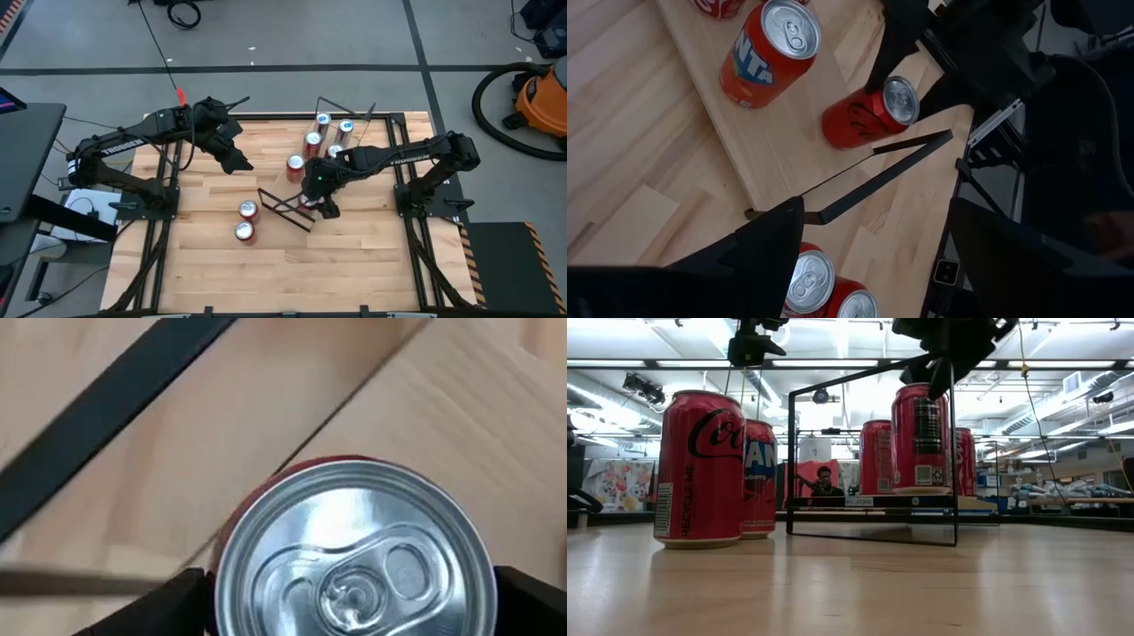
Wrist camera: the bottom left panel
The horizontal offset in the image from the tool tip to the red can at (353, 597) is 2 mm to the left.
